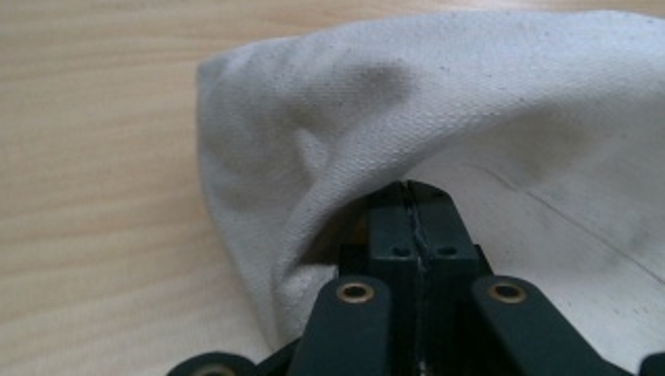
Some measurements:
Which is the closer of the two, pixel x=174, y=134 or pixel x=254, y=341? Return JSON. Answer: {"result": "pixel x=254, y=341"}
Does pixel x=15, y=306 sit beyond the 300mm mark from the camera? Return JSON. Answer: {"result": false}
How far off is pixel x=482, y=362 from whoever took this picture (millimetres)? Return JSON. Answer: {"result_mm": 69}
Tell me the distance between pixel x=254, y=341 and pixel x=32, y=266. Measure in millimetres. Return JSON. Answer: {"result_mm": 86}
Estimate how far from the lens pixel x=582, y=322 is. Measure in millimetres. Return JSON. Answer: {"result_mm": 152}
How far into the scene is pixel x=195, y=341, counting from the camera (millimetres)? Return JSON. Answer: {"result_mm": 153}
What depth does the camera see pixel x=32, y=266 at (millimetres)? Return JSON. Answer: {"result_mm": 167}
